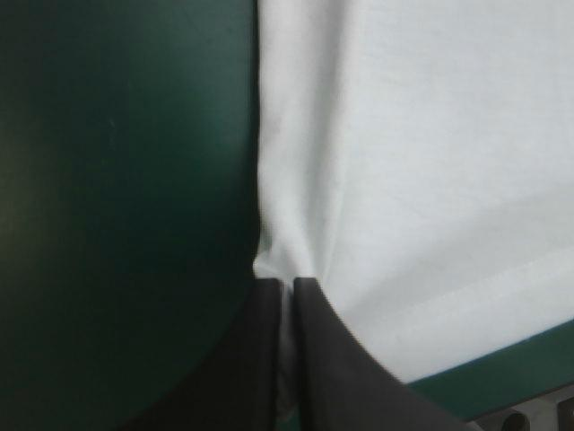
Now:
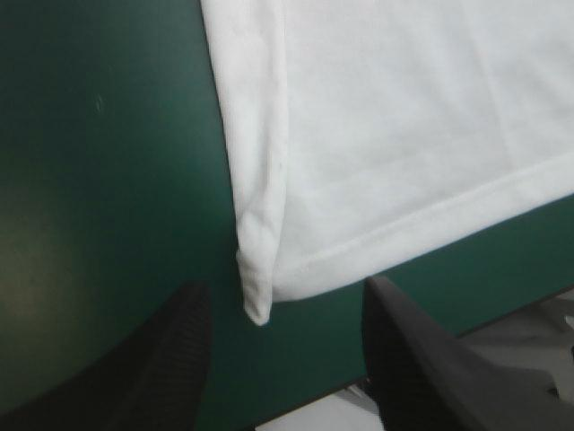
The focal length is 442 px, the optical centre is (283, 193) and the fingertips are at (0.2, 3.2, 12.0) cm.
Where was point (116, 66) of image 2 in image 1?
[136, 83]
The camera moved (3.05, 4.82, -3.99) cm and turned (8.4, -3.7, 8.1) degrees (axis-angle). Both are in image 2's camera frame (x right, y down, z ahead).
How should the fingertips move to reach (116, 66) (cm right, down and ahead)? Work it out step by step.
Match in image 1: (136, 83)
Lens distortion: small
With the camera's turn undone = (136, 83) rotated by (-8.4, 3.7, -8.1) degrees = (161, 170)
Disparity in y = 170 - 66 = 104 px
Pixels from centre = 170 - 193 = -23 px
Depth = (focal length * move down - pixels from centre * move ahead) / disparity = (442 * 4.82 - (-23) * (-3.99)) / 104 = (2130.44 - 91.77) / 104 = 2038.67 / 104 = 19.6 cm
Right of the camera = (x - centre x) * depth / focal length = (116 - 283) * 19.6 / 442 = -7.4 cm
Down from the camera = (y - centre y) * depth / focal length = (66 - 193) * 19.6 / 442 = -5.6 cm
Offset = (right, down, depth) - fingertips = (-7.4, -5.6, 19.6) - (0.2, 3.2, 12.0) = (-7.6, -8.8, 7.6) cm
Is that point where the fingertips would close? no
